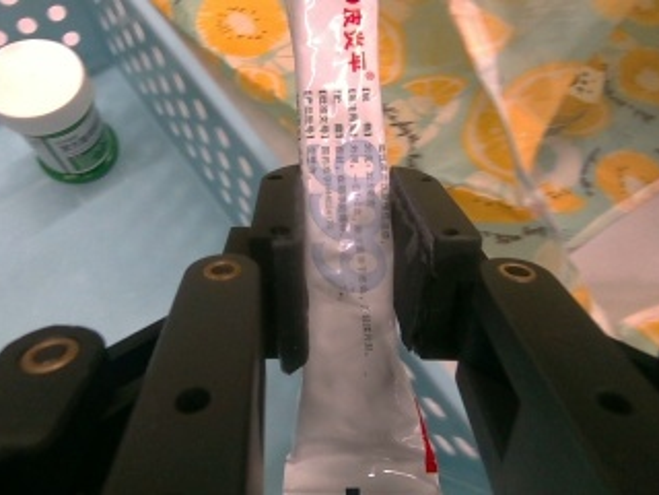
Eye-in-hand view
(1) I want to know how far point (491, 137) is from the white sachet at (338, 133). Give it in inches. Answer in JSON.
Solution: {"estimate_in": 7.6}
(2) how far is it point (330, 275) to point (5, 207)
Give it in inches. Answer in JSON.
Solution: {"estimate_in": 7.9}
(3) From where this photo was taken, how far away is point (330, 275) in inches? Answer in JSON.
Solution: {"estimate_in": 3.8}
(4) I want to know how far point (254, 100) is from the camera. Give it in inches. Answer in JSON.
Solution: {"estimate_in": 9.5}
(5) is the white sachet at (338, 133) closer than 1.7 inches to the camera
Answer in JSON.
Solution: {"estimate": false}
